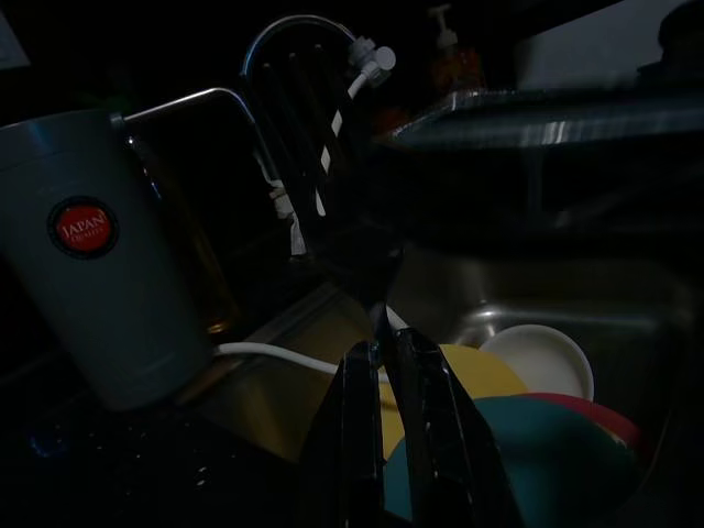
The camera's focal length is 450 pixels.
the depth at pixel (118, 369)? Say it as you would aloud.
fourteen inches
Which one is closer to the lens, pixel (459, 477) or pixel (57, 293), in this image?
pixel (459, 477)
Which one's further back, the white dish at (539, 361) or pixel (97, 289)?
the white dish at (539, 361)
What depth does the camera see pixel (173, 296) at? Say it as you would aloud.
fifteen inches
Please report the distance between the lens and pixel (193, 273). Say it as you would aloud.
eighteen inches
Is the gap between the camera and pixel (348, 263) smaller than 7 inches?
yes
